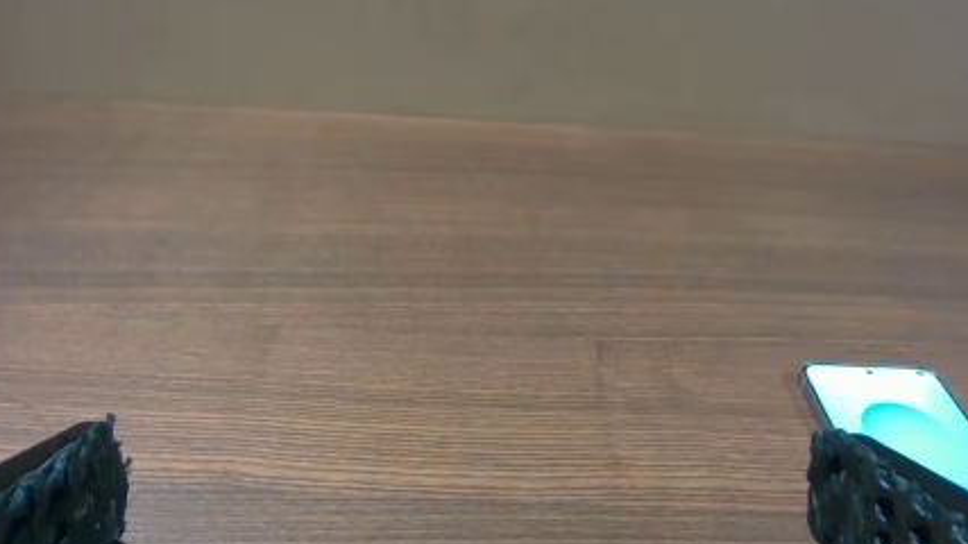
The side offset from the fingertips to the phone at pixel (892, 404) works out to 19.6 cm right.
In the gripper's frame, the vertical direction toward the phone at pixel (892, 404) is down.
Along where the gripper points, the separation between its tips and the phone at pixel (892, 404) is 20.1 cm.
